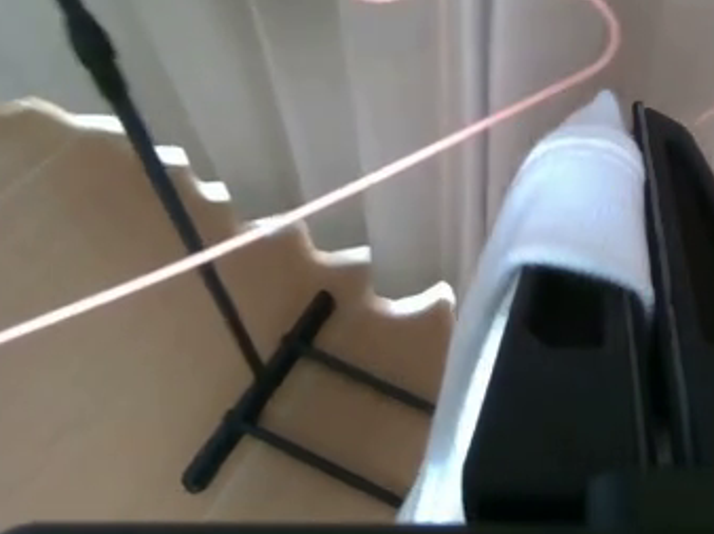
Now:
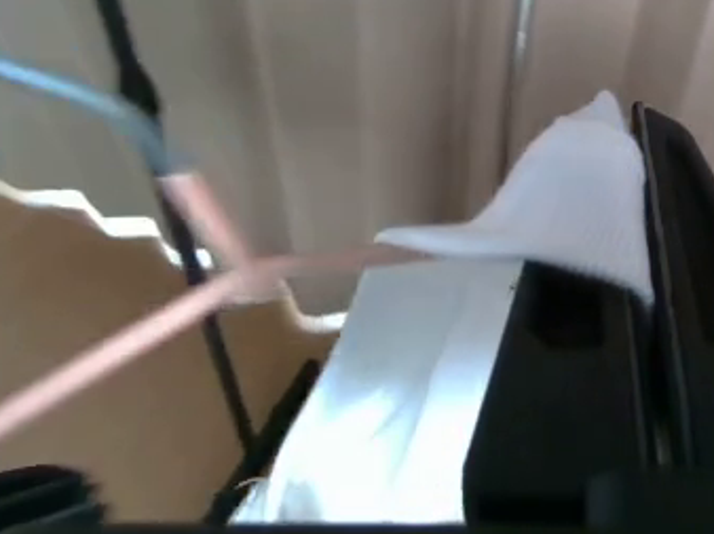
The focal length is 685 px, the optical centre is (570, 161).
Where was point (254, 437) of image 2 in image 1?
[262, 365]
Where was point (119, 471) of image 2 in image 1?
[133, 384]
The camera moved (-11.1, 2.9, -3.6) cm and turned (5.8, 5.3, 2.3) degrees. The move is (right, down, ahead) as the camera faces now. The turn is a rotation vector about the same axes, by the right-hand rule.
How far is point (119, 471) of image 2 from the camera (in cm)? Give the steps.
Same point in image 1: (133, 384)
Lens distortion: too large to triangulate
Estimated depth ~ 105.3 cm
